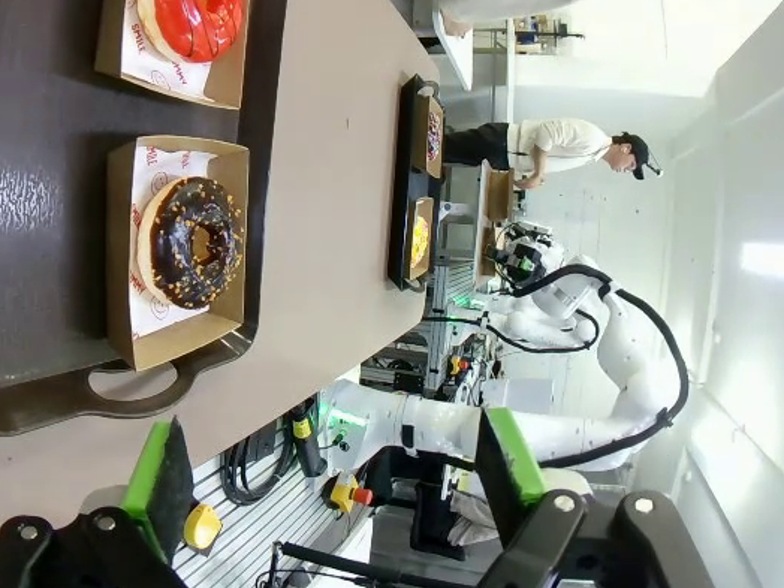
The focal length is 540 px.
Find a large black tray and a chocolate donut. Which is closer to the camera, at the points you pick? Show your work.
Large black tray: pixel (48, 118), depth: about 26.8 cm
Chocolate donut: pixel (187, 243), depth: about 35.3 cm
Depths: 26.8 < 35.3
Closer: large black tray
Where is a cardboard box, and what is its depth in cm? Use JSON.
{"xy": [148, 350], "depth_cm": 33.4}
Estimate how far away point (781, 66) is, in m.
2.109
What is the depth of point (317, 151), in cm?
62.1
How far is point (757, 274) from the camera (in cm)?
249.2
